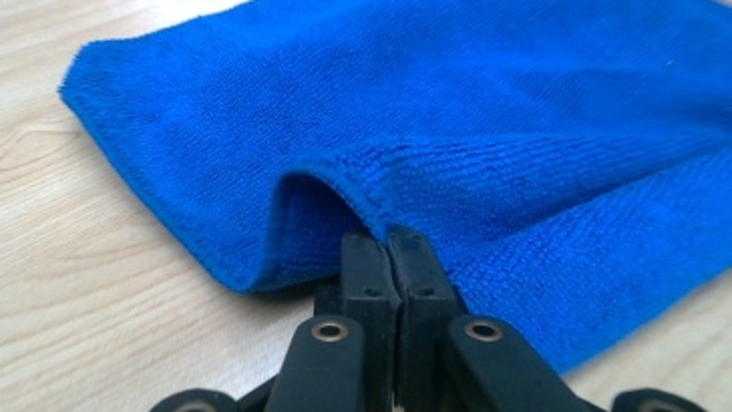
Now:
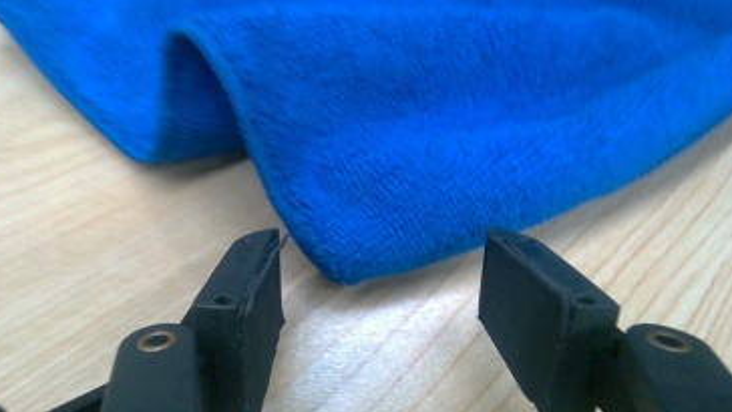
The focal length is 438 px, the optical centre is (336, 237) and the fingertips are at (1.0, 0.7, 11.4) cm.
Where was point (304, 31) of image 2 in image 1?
[427, 166]
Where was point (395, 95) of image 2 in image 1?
[489, 222]
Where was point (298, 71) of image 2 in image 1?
[409, 203]
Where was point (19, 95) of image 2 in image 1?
[90, 192]
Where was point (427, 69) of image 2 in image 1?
[526, 202]
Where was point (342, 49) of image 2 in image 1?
[458, 187]
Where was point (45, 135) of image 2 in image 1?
[118, 243]
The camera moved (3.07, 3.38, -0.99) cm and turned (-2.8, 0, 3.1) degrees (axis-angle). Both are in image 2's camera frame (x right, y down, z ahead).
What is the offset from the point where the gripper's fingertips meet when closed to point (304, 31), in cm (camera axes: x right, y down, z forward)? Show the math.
In image 1: (427, 166)
Lens distortion: small
Corrected for the turn = (427, 166) rotated by (2.8, 0, -3.1) degrees = (423, 139)
Parallax in x = 423 - 304 = 119 px
Pixels from centre = 423 - 336 = 87 px
Depth = (focal length * move right - pixels from centre * move ahead) / parallax = (438 * 3.07 - 87 * (-0.99)) / 119 = (1344.66 - (-86.13)) / 119 = 1430.79 / 119 = 12.0 cm
Right of the camera = (x - centre x) * depth / focal length = (304 - 336) * 12.0 / 438 = -0.9 cm
Down from the camera = (y - centre y) * depth / focal length = (31 - 237) * 12.0 / 438 = -5.6 cm
From the fingertips = (right, down, depth) - fingertips = (-0.9, -5.6, 12.0) - (1.0, 0.7, 11.4) = (-1.9, -6.3, 0.6) cm
If I closed now, would that point be between the fingertips? no
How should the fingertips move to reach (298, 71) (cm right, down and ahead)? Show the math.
In image 1: (409, 203)
Lens distortion: small
Corrected for the turn = (409, 203) rotated by (2.8, 0, -3.1) degrees = (407, 177)
Parallax in x = 407 - 298 = 109 px
Pixels from centre = 407 - 336 = 71 px
Depth = (focal length * move right - pixels from centre * move ahead) / parallax = (438 * 3.07 - 71 * (-0.99)) / 109 = (1344.66 - (-70.29)) / 109 = 1414.95 / 109 = 13.0 cm
Right of the camera = (x - centre x) * depth / focal length = (298 - 336) * 13.0 / 438 = -1.1 cm
Down from the camera = (y - centre y) * depth / focal length = (71 - 237) * 13.0 / 438 = -4.9 cm
From the fingertips = (right, down, depth) - fingertips = (-1.1, -4.9, 13.0) - (1.0, 0.7, 11.4) = (-2.1, -5.6, 1.6) cm
If I closed now, would that point be between the fingertips? no
